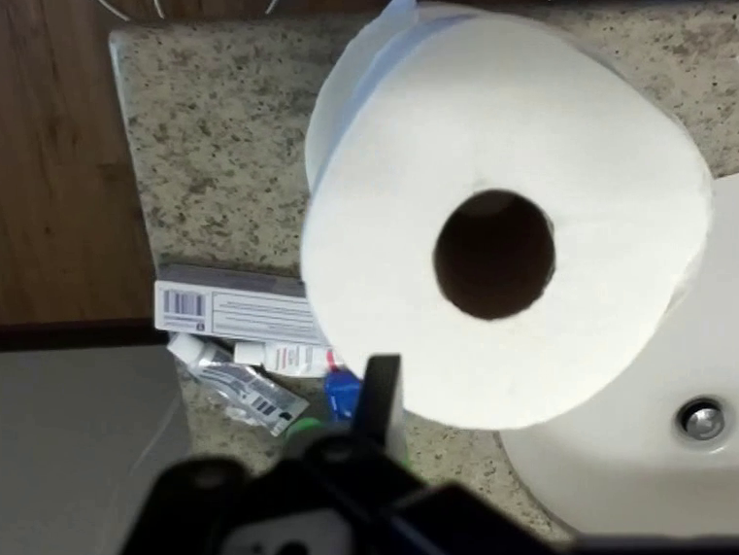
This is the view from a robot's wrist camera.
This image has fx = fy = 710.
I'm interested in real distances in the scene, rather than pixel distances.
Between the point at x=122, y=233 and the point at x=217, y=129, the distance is 101.0 centimeters.
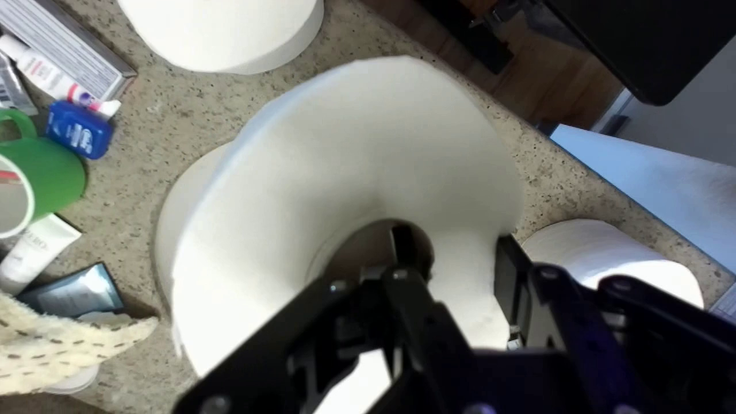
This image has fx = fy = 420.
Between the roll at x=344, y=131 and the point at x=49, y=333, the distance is 43.2 centimeters.
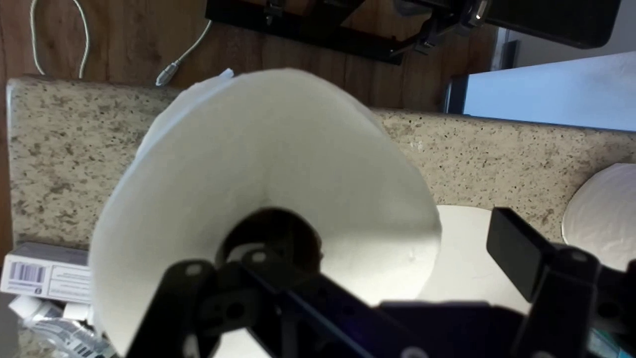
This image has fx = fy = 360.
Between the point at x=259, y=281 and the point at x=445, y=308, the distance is 5.1 centimeters.
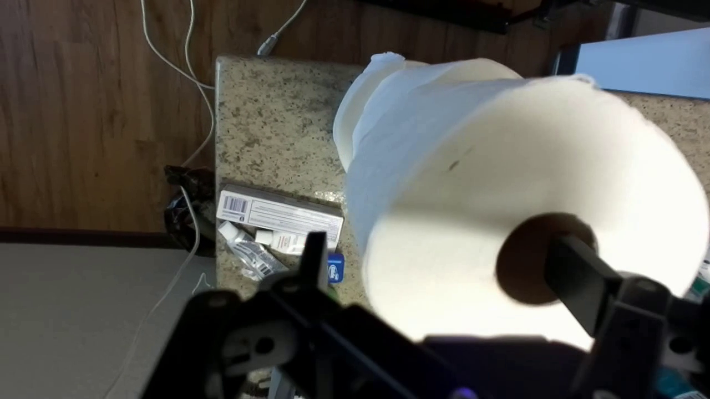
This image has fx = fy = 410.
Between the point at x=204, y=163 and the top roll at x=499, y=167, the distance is 127.1 centimeters.
